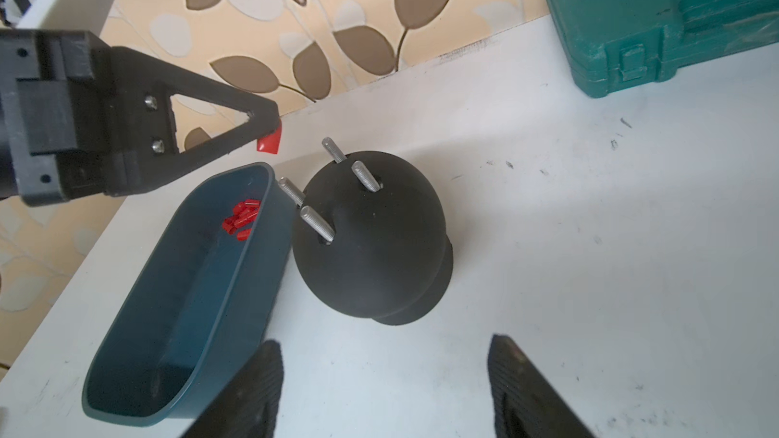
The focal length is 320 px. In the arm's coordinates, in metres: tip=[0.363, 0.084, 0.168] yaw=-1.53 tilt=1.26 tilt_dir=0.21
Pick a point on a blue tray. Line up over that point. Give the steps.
Blue tray: at (185, 334)
Going straight down, the gripper lands at: (500, 437)
Error right in the picture: about -0.340 m
Error up in the picture: about 0.104 m
Picture right, in the arm's axes = (cos(yaw), sin(yaw)) = (cos(-1.53), sin(-1.53)) = (0.041, -0.999)
Picture up, in the arm's axes = (-sin(yaw), cos(yaw)) = (0.999, 0.041)
Move = error right * picture right + error up * picture up = -0.340 * (0.041, -0.999) + 0.104 * (0.999, 0.041) = (0.090, 0.344) m
Target = tip + move = (0.363, 0.084) + (0.090, 0.344) = (0.453, 0.428) m
Distance to move = sqrt(0.090^2 + 0.344^2) = 0.356 m
Lined up already (within 0.02 m)? 0.356 >= 0.02, so no
